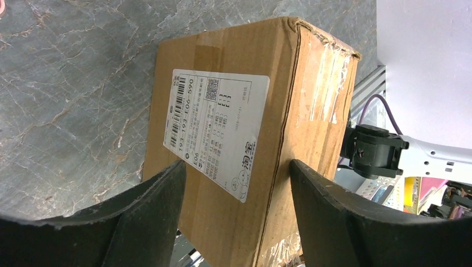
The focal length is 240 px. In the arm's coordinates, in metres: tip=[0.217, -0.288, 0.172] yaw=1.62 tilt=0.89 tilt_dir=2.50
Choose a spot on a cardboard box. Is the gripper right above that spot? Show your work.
Cardboard box: at (257, 117)
Spot straight below the gripper: (236, 164)
Error right in the image ≈ 0.008 m
Error up in the image ≈ 0.030 m
Image right, in the arm's axes = (cos(yaw), sin(yaw)) = (cos(1.62), sin(1.62)) = (-0.049, 0.999)
Image up, in the arm's axes = (-sin(yaw), cos(yaw)) = (-0.999, -0.049)
Move = error right × image right + error up × image up = 0.008 × (-0.049, 0.999) + 0.030 × (-0.999, -0.049) = (-0.030, 0.007) m
New position = tip + move = (0.217, -0.288) + (-0.030, 0.007) = (0.187, -0.281) m
Distance to move = √((-0.030)² + 0.007²) = 0.031 m
Lined up (within 0.02 m)? 0.031 ≥ 0.02, so no
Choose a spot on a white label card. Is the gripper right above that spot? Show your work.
White label card: at (217, 101)
Spot straight below the gripper: (236, 164)
Error right in the image ≈ 0.007 m, after correcting for the viewing angle (in raw pixels, the point is left of the landing spot)
Error up in the image ≈ 0.036 m
Image right, in the arm's axes = (cos(yaw), sin(yaw)) = (cos(1.62), sin(1.62)) = (-0.049, 0.999)
Image up, in the arm's axes = (-sin(yaw), cos(yaw)) = (-0.999, -0.049)
Move = error right × image right + error up × image up = 0.007 × (-0.049, 0.999) + 0.036 × (-0.999, -0.049) = (-0.036, 0.005) m
New position = tip + move = (0.217, -0.288) + (-0.036, 0.005) = (0.181, -0.283) m
Distance to move = √((-0.036)² + 0.005²) = 0.036 m
Lined up (within 0.02 m)? 0.036 ≥ 0.02, so no
